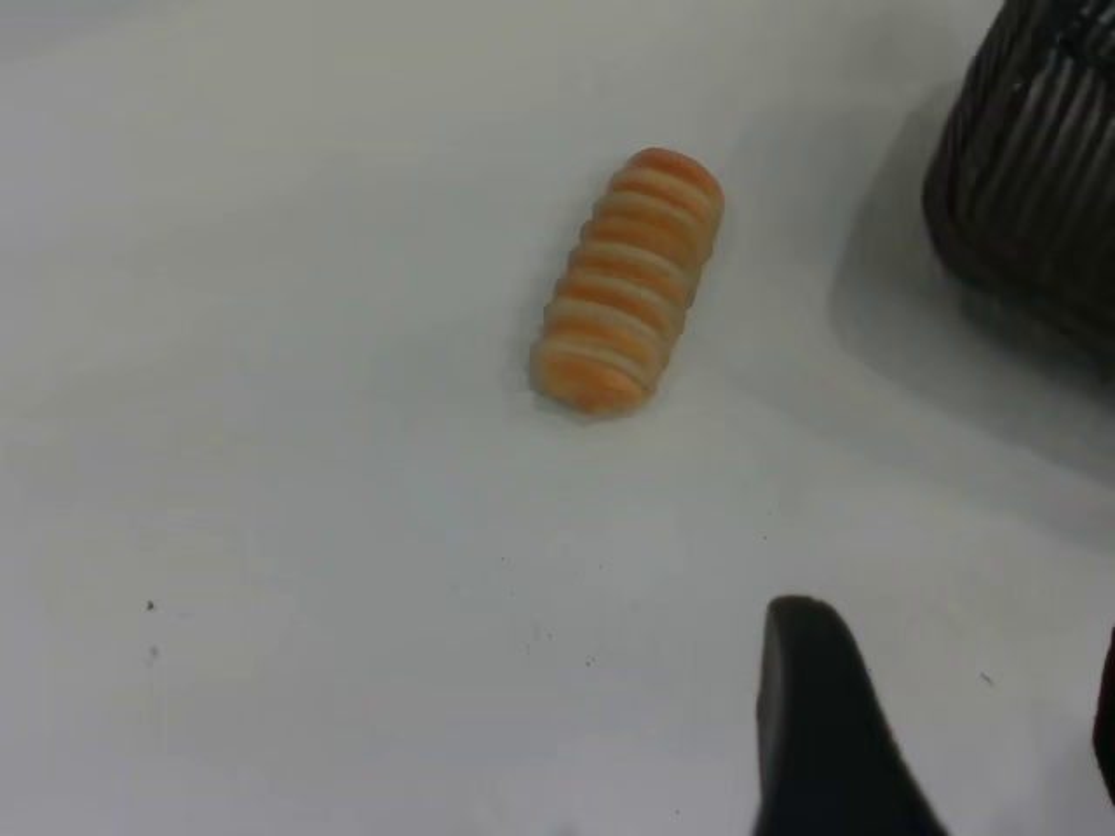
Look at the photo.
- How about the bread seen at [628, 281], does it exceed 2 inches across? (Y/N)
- Y.
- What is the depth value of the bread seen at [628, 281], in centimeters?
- Approximately 50.5 centimeters.
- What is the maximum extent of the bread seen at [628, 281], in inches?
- 5.6 inches end to end.
